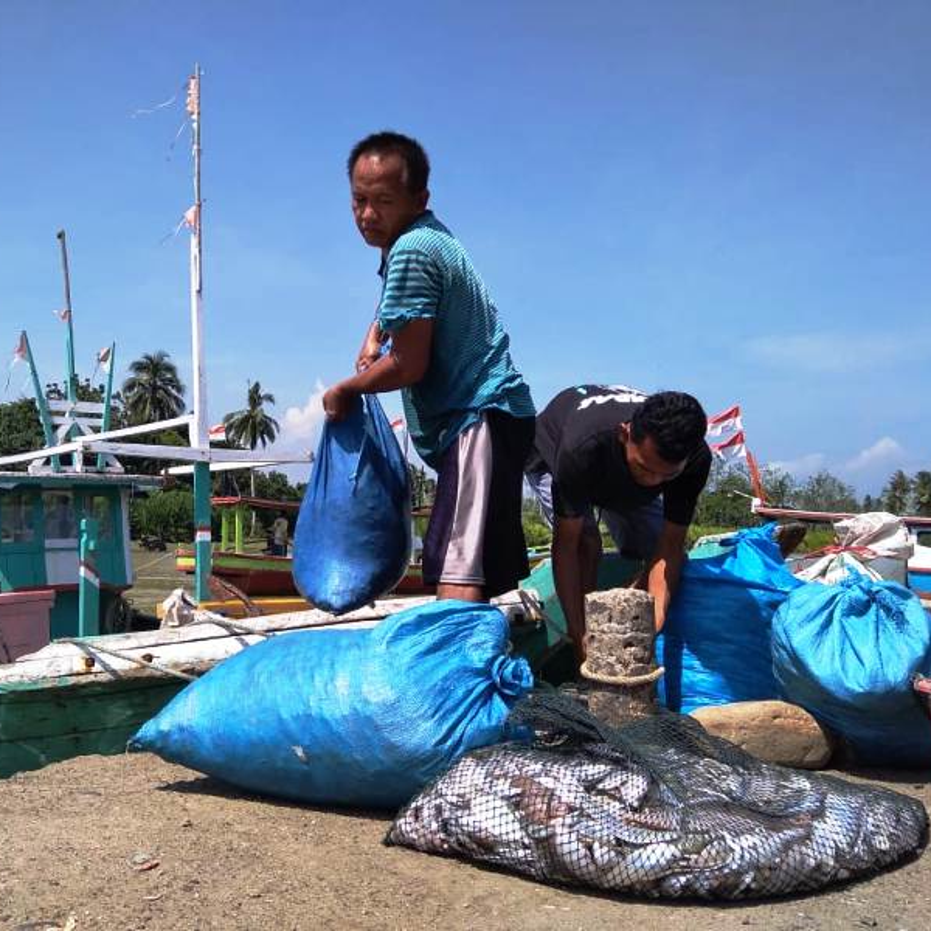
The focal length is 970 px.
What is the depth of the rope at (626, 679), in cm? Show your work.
Edge pixels: (579, 671), (661, 676)
Actual size ~ 26.5 cm
Size in the image = sqrt((661 - 579)**2 + (676 - 671)**2) = 82 px
Depth = focal length * actual size / size in the image = 970 * 26.5 / 82 = 313.5 cm
